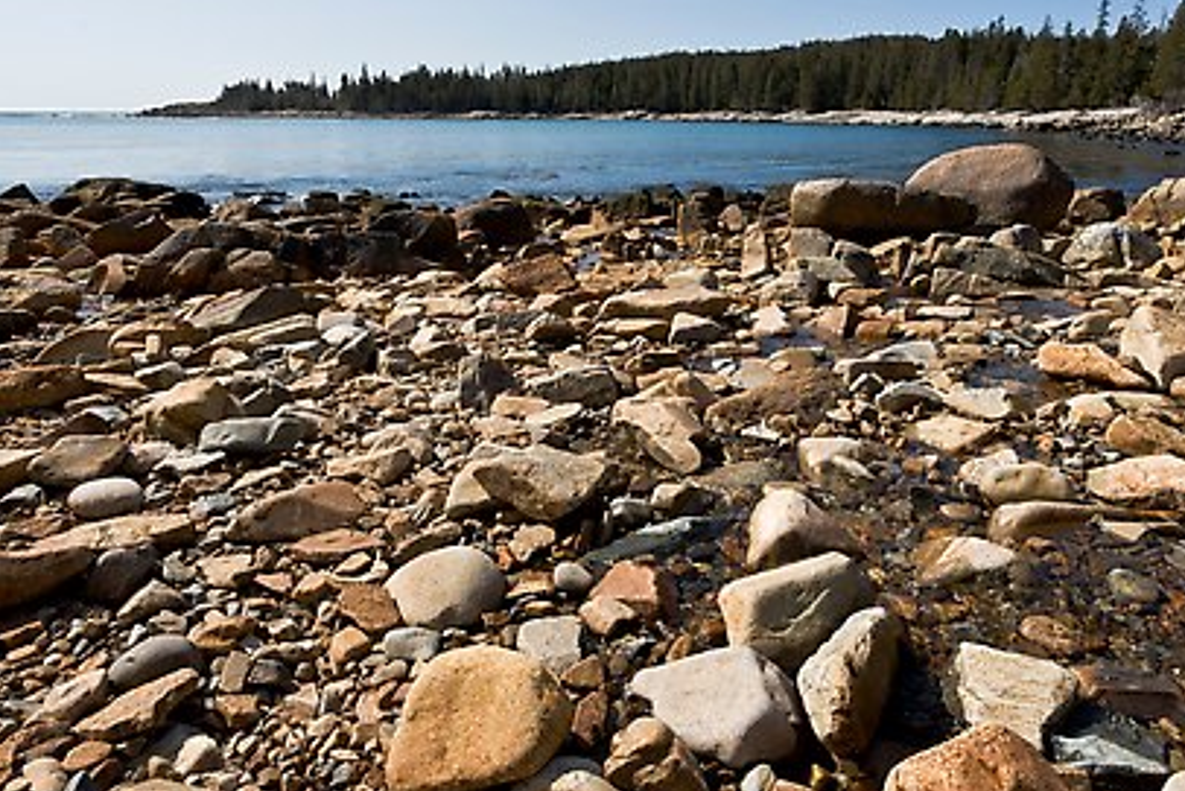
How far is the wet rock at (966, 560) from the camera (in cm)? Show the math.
Opposite edges: (916, 571), (1014, 551)
Actual span ≈ 34.5 cm
Span in the image = sqrt((1014 - 916)^2 + (571 - 551)^2) = 100 px
Focal length ≈ 740 px
Distance from the camera = focal length * actual span / span in the image = 740 * 34.5 / 100 = 255.3 cm
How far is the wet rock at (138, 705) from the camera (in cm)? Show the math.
Opposite edges: (78, 735), (199, 674)
Actual span ≈ 34.1 cm
Span in the image = sqrt((199 - 78)^2 + (735 - 674)^2) = 136 px
Distance from the camera = focal length * actual span / span in the image = 740 * 34.1 / 136 = 185.5 cm
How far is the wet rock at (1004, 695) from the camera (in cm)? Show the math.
Opposite edges: (950, 666), (1072, 708)
Actual span ≈ 33.3 cm
Span in the image = sqrt((1072 - 950)^2 + (708 - 666)^2) = 129 px
Distance from the camera = focal length * actual span / span in the image = 740 * 33.3 / 129 = 191.0 cm
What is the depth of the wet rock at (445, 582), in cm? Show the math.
Opposite edges: (384, 586), (506, 586)
Actual span ≈ 39.6 cm
Span in the image = 506 - 384 = 122 px
Distance from the camera = focal length * actual span / span in the image = 740 * 39.6 / 122 = 240.2 cm
